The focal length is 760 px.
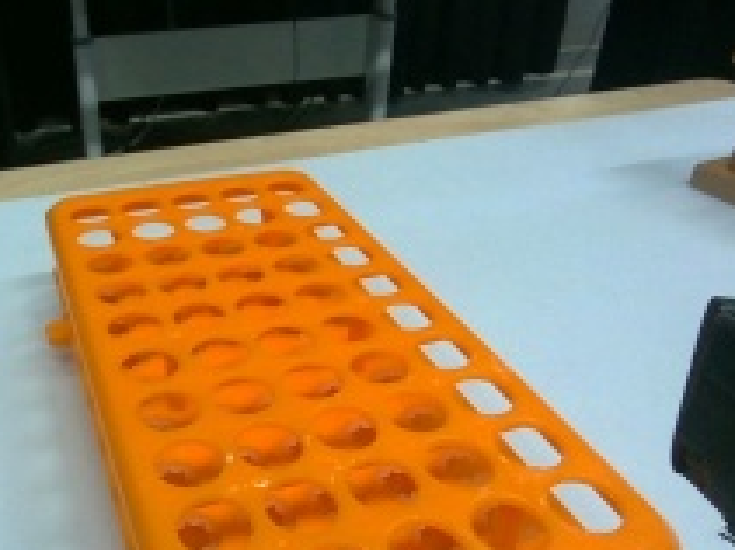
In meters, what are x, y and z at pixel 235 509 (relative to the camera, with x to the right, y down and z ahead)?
(-0.033, 0.059, 0.184)

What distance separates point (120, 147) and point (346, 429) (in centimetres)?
198.6

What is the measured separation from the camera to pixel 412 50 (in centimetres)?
253.2

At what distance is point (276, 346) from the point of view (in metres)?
0.25

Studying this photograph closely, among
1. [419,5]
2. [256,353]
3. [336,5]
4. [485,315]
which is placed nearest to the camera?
[256,353]

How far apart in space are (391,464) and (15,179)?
39.8 cm

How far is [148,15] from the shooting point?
190.3 centimetres

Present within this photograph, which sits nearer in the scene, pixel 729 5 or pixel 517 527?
pixel 517 527

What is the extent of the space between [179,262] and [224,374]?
0.07 metres

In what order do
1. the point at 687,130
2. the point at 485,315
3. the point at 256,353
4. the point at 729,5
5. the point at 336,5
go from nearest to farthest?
the point at 256,353 → the point at 485,315 → the point at 687,130 → the point at 729,5 → the point at 336,5

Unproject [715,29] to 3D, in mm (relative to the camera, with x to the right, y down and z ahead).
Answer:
(598, -429, 1457)

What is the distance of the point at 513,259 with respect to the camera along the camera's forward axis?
0.41m

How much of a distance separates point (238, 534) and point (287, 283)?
0.376 feet

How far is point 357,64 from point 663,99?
1.38m

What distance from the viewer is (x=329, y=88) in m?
2.44

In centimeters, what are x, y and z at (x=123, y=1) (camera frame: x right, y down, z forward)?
(-61.5, -69.2, 185.0)

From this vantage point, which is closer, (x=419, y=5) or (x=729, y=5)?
(x=729, y=5)

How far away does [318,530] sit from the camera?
18.2 cm

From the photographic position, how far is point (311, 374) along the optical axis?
9.30 inches

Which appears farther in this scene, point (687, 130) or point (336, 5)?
point (336, 5)

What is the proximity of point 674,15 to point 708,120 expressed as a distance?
3.325 feet

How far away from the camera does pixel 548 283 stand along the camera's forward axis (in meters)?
0.39

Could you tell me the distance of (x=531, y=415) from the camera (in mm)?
227
